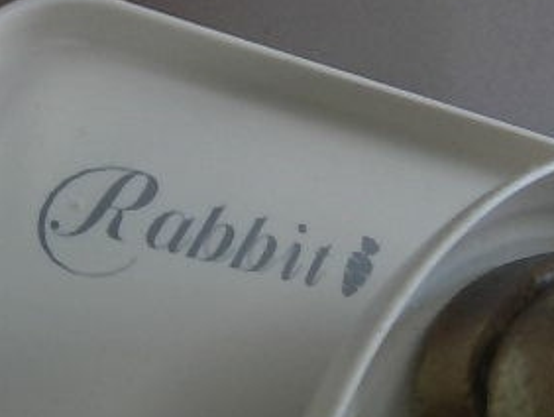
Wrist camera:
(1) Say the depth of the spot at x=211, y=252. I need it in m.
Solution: about 0.221 metres
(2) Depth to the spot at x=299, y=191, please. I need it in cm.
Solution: about 23.6 centimetres
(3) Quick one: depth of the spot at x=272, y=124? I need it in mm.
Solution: about 237 millimetres
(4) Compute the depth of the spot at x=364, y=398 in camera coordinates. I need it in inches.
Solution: about 7.3 inches
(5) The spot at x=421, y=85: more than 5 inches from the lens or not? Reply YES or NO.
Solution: YES
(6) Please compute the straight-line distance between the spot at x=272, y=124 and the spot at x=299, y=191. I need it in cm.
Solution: about 1.9 centimetres
